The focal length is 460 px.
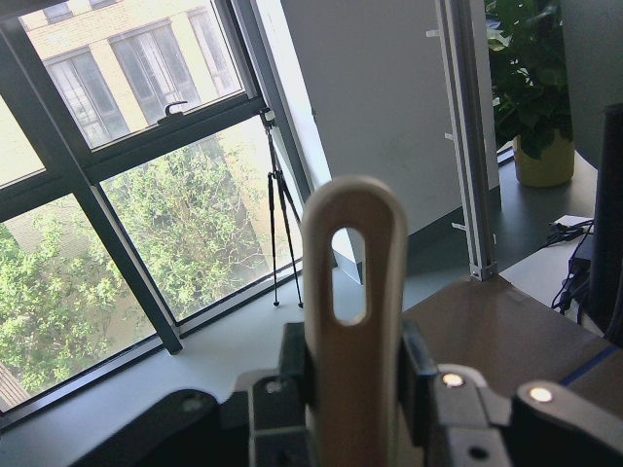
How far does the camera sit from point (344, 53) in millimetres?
1687

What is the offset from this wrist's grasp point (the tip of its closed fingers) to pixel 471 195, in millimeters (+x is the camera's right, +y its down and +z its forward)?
(213, -94, 510)

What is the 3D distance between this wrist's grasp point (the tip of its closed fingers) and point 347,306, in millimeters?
1903

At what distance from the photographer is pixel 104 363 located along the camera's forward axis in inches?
84.08

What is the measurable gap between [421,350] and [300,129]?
1.871 m

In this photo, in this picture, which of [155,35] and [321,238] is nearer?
[321,238]

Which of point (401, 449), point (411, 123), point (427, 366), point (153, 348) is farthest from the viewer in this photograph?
point (153, 348)

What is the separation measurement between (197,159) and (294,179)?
0.444 metres

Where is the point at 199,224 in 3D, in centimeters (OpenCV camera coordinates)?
(-54.6, -3.8, 207.1)

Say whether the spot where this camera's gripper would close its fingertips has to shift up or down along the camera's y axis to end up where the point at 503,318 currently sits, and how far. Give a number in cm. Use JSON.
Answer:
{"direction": "down", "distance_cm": 8.7}

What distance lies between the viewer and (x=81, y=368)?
2107 millimetres

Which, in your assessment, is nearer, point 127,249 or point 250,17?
point 250,17

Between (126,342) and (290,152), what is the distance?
1.183 metres

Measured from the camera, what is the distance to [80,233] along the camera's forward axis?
1.862 metres

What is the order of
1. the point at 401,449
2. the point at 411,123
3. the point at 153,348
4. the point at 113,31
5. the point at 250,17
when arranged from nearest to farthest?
the point at 401,449, the point at 113,31, the point at 250,17, the point at 411,123, the point at 153,348

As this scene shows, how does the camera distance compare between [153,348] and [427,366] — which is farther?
[153,348]

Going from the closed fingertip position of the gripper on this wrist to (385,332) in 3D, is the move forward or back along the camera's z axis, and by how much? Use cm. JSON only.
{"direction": "back", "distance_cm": 2.8}

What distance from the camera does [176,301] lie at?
7.139ft

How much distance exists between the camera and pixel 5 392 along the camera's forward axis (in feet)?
6.597

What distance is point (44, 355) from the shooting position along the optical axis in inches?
79.43

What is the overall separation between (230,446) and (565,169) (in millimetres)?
2458

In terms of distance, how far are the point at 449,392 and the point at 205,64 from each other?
1948 mm

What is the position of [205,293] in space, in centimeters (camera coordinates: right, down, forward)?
(-55.3, 29.8, 222.6)

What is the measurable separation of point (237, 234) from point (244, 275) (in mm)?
230

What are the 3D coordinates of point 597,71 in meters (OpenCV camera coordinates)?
(0.415, -0.241, 0.676)

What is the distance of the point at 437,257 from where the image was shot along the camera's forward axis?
7.023 ft

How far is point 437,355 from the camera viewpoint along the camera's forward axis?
642mm
